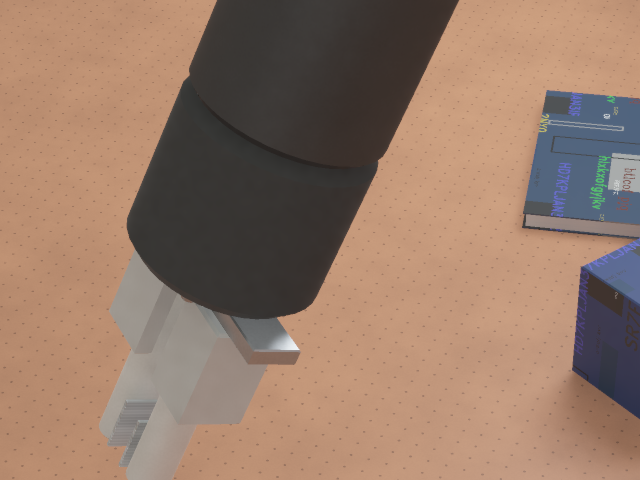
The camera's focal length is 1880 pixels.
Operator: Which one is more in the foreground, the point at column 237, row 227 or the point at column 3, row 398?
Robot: The point at column 237, row 227.
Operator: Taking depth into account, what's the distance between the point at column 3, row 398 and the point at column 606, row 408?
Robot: 333 millimeters.
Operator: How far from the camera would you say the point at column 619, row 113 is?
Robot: 1265 millimeters.
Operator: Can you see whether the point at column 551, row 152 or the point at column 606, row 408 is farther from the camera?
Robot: The point at column 551, row 152.
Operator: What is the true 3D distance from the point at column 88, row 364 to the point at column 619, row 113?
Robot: 417 millimeters.
